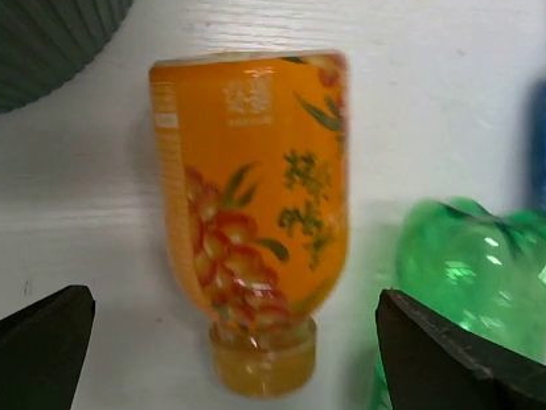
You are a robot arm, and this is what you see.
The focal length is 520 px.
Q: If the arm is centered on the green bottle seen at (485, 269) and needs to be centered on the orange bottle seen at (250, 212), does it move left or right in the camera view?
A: Left
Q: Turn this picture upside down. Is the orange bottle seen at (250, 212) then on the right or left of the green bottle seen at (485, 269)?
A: Right
